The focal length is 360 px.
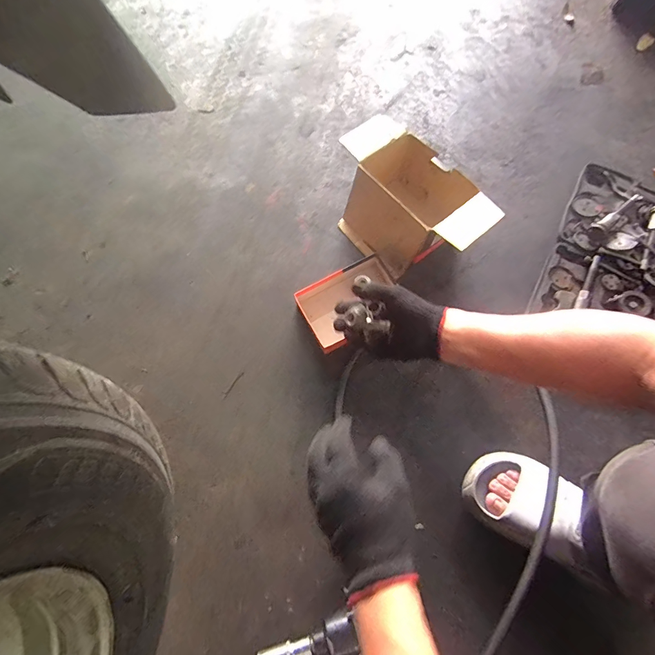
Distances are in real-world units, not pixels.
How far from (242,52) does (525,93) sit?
750 mm

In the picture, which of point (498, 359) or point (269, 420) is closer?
point (498, 359)

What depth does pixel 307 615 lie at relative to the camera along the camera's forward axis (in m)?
0.55

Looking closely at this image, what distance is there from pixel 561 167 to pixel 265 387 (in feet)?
2.67

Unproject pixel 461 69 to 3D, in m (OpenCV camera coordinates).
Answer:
(0.349, -0.668, 0.935)

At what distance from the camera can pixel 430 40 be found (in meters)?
0.97

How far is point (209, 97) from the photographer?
3.040ft

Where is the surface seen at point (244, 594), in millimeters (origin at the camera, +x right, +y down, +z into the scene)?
(-131, 424, 572)

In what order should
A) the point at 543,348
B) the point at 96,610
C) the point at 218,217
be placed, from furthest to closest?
the point at 218,217
the point at 543,348
the point at 96,610

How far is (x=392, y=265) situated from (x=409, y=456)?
360 mm

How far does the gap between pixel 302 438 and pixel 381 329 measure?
0.26 meters

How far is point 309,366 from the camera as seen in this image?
0.68 m

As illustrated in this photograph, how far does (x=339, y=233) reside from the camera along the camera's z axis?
76.3 centimetres

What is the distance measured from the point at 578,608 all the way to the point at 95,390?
799 mm

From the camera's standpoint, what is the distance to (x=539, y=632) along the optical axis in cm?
60.7

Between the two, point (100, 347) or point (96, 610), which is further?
point (100, 347)

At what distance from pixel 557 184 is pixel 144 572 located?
3.216 feet

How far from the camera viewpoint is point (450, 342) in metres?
0.47

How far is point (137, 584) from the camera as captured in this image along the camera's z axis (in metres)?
0.33

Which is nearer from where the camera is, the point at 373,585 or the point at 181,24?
the point at 373,585

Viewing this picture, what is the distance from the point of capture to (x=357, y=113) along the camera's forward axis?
2.860ft

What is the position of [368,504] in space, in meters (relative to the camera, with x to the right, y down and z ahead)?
(0.039, 0.170, 0.347)

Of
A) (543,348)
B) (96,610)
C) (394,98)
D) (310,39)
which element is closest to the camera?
(96,610)
